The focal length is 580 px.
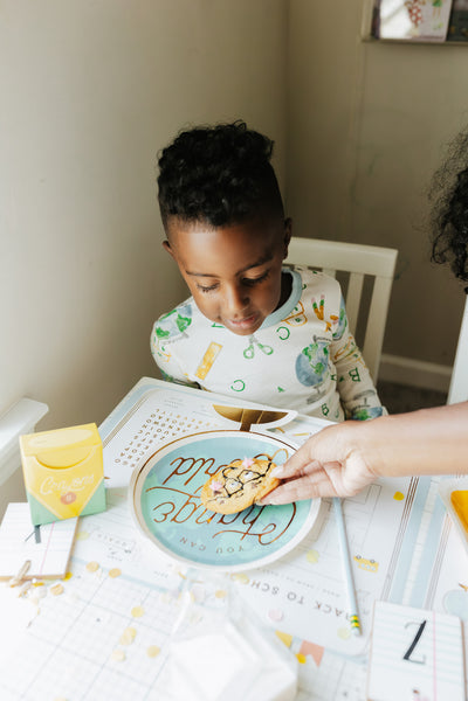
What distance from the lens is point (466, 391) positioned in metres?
1.09

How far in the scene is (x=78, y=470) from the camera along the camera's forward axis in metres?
0.73

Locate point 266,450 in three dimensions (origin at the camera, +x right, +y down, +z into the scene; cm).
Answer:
(5, 15, 87)

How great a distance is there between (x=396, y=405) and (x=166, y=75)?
1.39m

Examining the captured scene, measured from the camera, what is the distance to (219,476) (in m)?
0.81

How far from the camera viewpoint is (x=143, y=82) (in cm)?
105

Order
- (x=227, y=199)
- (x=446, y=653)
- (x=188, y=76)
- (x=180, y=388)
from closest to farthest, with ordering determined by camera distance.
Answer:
(x=446, y=653) < (x=227, y=199) < (x=180, y=388) < (x=188, y=76)

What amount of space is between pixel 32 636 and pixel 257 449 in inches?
15.2

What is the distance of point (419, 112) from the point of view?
168 cm

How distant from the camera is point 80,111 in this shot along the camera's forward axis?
36.1 inches

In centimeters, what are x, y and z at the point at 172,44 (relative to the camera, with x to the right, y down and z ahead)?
(-12, -59, 112)

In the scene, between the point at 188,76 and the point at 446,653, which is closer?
the point at 446,653

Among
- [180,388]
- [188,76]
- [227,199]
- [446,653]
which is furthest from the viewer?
[188,76]

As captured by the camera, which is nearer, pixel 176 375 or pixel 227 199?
pixel 227 199

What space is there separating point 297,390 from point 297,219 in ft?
3.46

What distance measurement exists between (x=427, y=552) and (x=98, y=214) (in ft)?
2.44

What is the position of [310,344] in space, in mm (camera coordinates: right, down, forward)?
(138, -12, 1044)

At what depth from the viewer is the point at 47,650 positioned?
0.62 metres

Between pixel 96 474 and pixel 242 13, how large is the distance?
45.5 inches

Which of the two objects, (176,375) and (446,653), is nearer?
(446,653)

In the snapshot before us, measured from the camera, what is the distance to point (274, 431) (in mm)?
912

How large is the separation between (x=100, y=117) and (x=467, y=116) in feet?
3.66

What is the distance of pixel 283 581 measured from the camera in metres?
0.69
